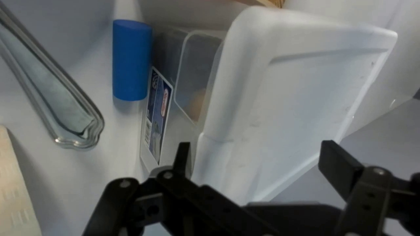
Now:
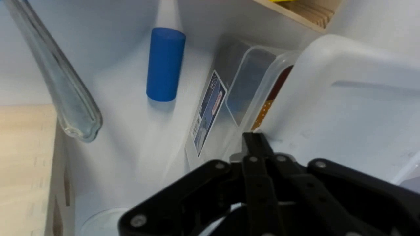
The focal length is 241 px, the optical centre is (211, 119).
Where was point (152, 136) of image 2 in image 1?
[121, 143]
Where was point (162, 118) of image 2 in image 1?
[130, 120]
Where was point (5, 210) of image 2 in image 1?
out of view
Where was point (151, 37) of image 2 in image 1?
[113, 30]
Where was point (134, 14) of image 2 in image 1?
[88, 5]
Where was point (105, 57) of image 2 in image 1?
[58, 58]
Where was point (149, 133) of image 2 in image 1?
[117, 140]
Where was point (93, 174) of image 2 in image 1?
[57, 201]
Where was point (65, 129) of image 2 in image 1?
[55, 140]
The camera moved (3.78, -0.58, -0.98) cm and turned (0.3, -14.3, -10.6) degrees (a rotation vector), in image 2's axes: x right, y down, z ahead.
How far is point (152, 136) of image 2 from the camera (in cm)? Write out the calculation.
Match in image 1: (121, 143)
Lens distortion: small
Corrected for the turn = (121, 143) rotated by (-0.3, 14.3, 10.6) degrees = (182, 132)
Parallax in x = 182 - 152 = 30 px
Pixels from centre = 182 - 211 = -29 px
Depth = (focal length * move right - pixels from centre * move ahead) / parallax = (241 * 3.78 - (-29) * (-0.98)) / 30 = (910.98 - 28.42) / 30 = 882.56 / 30 = 29.4 cm
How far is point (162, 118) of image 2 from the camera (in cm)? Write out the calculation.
Match in image 1: (130, 120)
Lens distortion: small
Corrected for the turn = (130, 120) rotated by (-0.3, 14.3, 10.6) degrees = (194, 112)
Parallax in x = 194 - 162 = 32 px
Pixels from centre = 194 - 211 = -17 px
Depth = (focal length * move right - pixels from centre * move ahead) / parallax = (241 * 3.78 - (-17) * (-0.98)) / 32 = (910.98 - 16.66) / 32 = 894.32 / 32 = 27.9 cm
